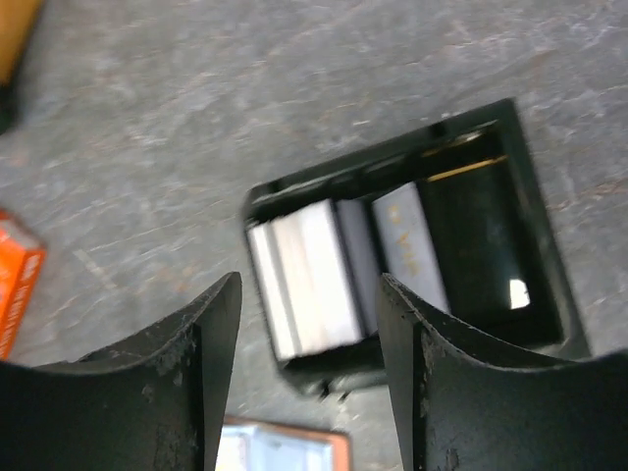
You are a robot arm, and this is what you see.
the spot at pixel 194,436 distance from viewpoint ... 8.9 cm.
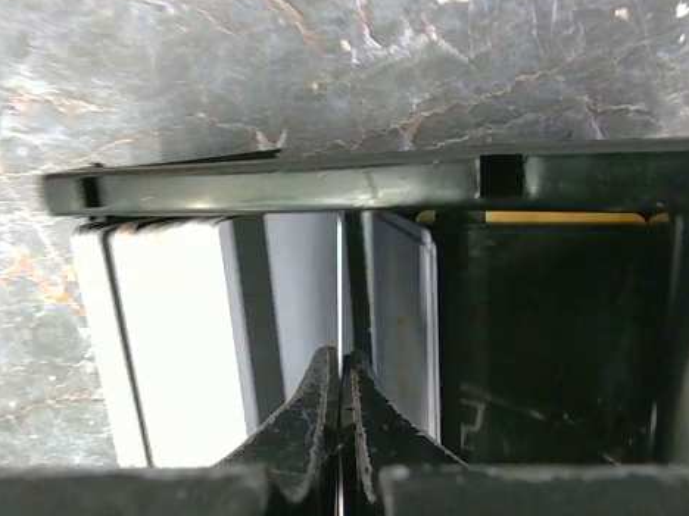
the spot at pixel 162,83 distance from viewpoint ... 21.0 cm.
